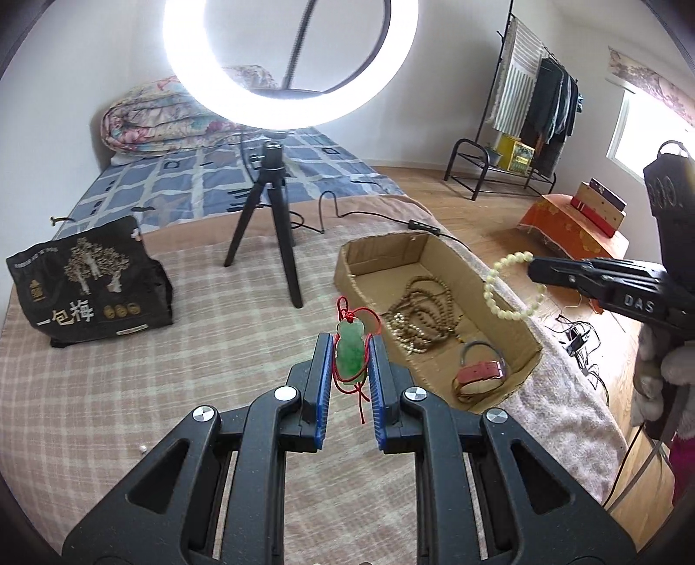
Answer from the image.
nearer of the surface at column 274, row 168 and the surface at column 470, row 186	the surface at column 274, row 168
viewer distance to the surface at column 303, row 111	23.6 cm
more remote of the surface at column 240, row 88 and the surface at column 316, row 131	the surface at column 316, row 131
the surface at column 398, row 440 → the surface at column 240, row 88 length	26.7 cm
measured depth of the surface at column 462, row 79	153.4 cm
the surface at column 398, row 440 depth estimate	6.6 cm
